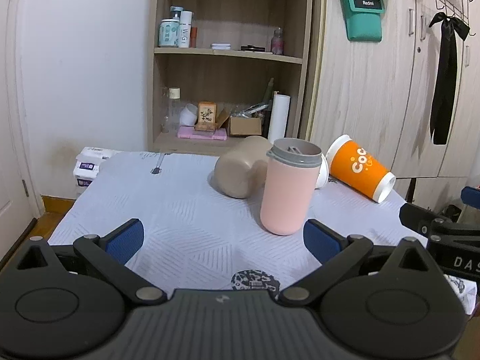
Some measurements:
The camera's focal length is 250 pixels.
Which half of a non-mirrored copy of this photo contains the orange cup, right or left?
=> Right.
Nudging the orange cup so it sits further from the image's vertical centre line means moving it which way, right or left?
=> Right.
